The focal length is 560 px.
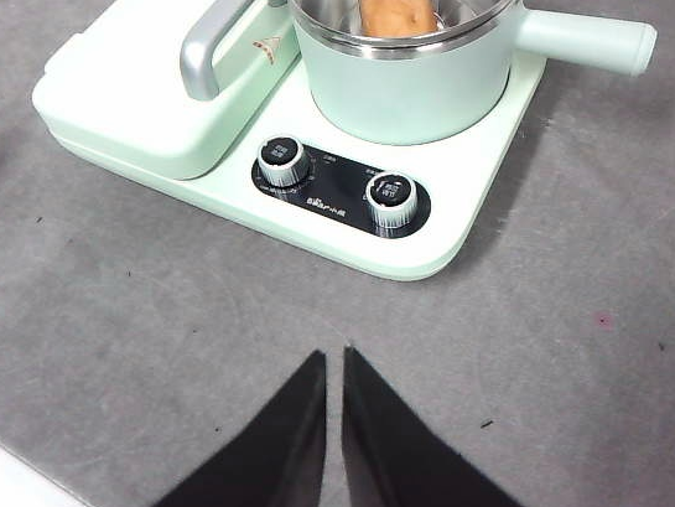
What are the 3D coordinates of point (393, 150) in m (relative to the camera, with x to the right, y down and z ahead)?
(0.040, -0.074, 0.400)

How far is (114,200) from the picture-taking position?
18.96 inches

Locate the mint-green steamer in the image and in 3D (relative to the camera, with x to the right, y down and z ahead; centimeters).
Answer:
(410,83), at (4.6, -10.7, 34.9)

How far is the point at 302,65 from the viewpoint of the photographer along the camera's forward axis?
450 mm

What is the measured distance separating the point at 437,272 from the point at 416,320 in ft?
0.14

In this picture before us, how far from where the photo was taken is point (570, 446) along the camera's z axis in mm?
340

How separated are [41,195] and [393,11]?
34.7 centimetres

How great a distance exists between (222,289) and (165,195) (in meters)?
0.11

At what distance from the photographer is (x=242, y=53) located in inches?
16.19

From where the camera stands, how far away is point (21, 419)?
15.50 inches

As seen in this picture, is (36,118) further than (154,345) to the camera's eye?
Yes

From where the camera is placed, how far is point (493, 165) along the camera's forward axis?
38.3 cm

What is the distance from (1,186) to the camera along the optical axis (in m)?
0.51

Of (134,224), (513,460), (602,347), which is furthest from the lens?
(134,224)

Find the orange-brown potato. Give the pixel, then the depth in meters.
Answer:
(394, 3), 0.350 meters

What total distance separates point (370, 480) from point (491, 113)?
36.2cm

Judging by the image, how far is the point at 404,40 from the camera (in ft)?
1.07

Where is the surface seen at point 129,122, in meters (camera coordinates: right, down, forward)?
(-0.150, -0.095, 0.401)

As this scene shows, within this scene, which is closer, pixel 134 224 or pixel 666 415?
pixel 666 415
